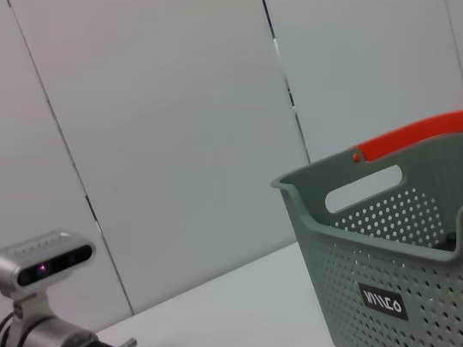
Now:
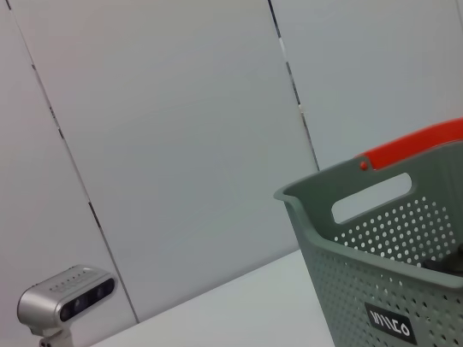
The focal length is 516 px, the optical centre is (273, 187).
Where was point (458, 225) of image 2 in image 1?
[446, 215]
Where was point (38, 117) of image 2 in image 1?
[36, 111]
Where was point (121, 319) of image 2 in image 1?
[117, 312]
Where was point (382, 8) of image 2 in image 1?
[374, 8]
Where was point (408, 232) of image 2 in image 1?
[399, 222]
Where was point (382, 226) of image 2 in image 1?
[373, 216]
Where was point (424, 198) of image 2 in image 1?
[414, 190]
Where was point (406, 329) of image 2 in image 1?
[398, 306]
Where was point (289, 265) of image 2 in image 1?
[282, 258]
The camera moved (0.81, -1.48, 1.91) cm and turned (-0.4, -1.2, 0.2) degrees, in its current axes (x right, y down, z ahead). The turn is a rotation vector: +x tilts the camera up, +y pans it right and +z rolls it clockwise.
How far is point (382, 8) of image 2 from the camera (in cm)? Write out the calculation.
Same point in image 1: (374, 8)
Lens distortion: small
With the camera's turn undone = (374, 8) rotated by (0.4, 1.2, -0.2) degrees = (385, 3)
Parallax in y = 3 - 8 = -5 px, too small to triangulate
Depth by eye ≈ 69.4 cm
